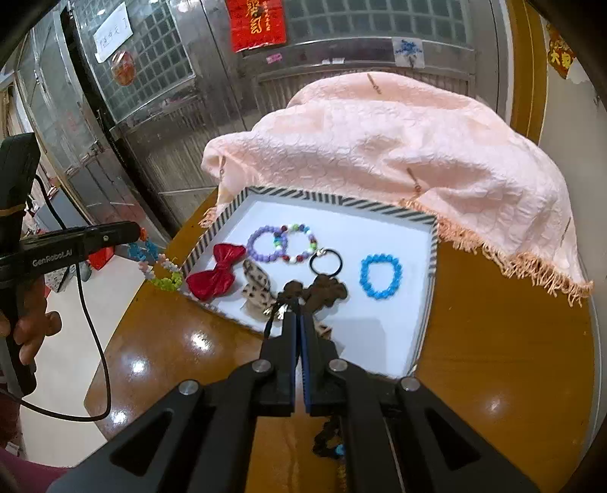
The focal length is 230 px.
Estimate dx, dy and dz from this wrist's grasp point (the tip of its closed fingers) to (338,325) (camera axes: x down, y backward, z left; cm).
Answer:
(4.1, -13.1, -5.1)

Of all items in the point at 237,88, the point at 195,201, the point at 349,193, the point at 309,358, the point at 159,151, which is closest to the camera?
the point at 309,358

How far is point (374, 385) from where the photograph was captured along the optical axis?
7.0 cm

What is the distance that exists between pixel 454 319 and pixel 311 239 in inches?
9.00

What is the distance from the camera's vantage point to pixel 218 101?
0.624 meters

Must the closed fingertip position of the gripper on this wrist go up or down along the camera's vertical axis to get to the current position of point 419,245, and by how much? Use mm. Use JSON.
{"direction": "up", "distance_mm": 56}

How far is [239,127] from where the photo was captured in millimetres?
698

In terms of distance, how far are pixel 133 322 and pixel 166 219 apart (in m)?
1.217

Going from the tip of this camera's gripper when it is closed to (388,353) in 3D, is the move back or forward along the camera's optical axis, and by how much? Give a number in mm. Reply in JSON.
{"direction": "forward", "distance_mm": 97}

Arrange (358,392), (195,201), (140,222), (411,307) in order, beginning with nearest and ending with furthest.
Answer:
1. (358,392)
2. (411,307)
3. (195,201)
4. (140,222)

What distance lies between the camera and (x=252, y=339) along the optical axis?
0.895 feet

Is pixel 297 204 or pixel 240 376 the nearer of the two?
pixel 240 376

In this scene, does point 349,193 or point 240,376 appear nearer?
point 240,376

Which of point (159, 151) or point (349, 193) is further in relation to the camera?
point (159, 151)

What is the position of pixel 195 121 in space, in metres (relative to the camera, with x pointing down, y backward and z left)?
(-0.525, -0.717, 0.373)

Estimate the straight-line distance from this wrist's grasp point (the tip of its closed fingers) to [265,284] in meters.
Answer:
0.148

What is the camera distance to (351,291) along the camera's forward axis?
0.929 ft

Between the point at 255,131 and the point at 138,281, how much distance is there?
175.4 cm

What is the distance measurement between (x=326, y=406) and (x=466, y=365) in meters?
0.236

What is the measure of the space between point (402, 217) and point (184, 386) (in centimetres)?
33.4

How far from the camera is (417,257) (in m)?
0.290

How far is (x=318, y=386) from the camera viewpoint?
0.236 feet

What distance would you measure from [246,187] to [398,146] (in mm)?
283

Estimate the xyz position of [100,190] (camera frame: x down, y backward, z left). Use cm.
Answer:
(-55.9, -135.3, 158.6)

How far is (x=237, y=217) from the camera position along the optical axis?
40.7cm

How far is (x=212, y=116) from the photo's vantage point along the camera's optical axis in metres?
0.681

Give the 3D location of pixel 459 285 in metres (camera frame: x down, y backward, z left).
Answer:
(0.036, -0.252, -0.222)
